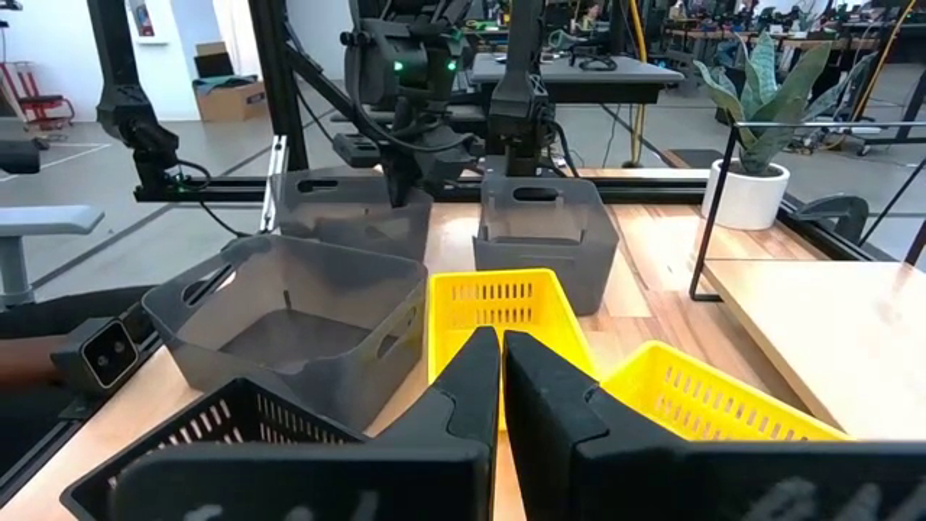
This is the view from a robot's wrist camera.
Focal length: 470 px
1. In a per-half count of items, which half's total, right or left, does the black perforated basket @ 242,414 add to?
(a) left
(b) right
a
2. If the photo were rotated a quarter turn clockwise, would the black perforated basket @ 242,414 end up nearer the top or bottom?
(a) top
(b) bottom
a
